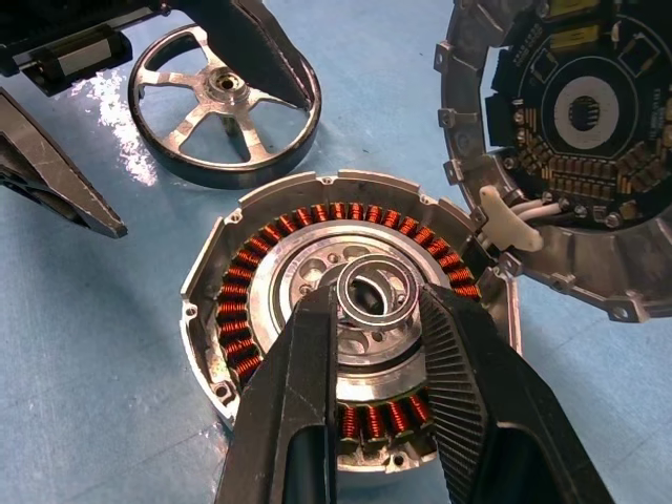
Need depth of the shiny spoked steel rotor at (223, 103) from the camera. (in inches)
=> The depth is 7.2 in.
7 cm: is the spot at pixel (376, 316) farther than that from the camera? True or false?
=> true
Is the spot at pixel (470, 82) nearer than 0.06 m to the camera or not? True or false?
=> false
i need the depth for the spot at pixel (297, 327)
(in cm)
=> Roughly 7.9 cm from the viewpoint.
